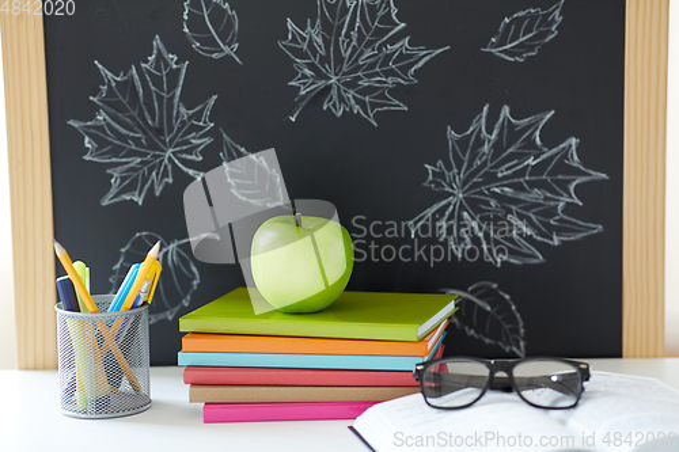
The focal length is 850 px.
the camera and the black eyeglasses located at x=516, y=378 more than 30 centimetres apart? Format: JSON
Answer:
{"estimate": true}
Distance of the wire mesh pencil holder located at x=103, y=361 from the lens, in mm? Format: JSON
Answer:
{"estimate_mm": 682}
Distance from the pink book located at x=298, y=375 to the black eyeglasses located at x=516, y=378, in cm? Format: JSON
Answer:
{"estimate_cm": 17.0}
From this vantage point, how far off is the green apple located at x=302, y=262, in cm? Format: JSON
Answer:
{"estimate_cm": 69.8}
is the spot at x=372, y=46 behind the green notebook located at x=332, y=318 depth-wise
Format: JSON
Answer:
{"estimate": true}
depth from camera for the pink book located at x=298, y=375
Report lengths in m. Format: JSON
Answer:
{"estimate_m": 0.674}
